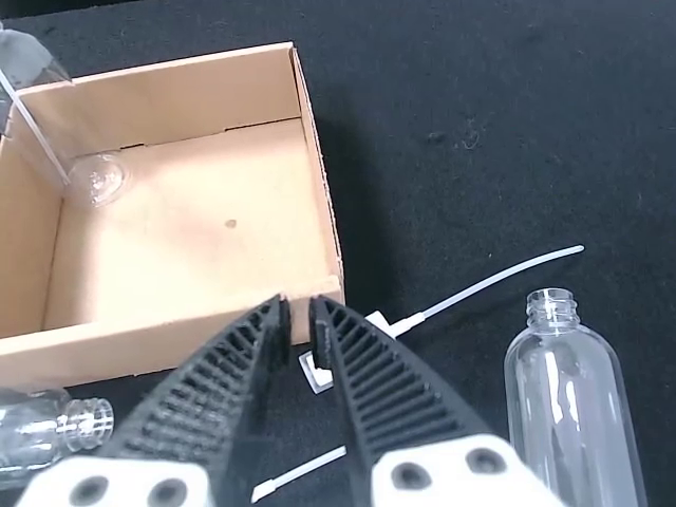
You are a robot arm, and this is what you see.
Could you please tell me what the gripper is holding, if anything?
It doesn't appear to hold anything
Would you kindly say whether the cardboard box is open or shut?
Open at the top
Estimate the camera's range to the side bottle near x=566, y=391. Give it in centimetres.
roughly 17.3 cm
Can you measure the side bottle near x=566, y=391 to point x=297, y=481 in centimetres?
roughly 11.1 cm
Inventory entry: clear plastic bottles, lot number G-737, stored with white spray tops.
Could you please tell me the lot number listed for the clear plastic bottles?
G-737
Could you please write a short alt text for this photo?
A robot gripper hovers over a dark surface with a cardboard box, clear bottles and white spray parts.
